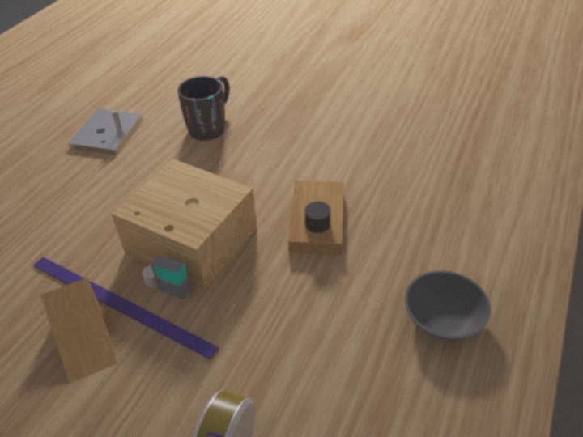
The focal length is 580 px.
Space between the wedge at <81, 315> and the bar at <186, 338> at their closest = 0.4 centimetres
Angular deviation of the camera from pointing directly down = 46 degrees
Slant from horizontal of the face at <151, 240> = 90 degrees
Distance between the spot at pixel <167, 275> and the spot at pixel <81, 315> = 10.6 centimetres
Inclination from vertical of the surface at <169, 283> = 0 degrees
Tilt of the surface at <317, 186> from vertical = 90 degrees
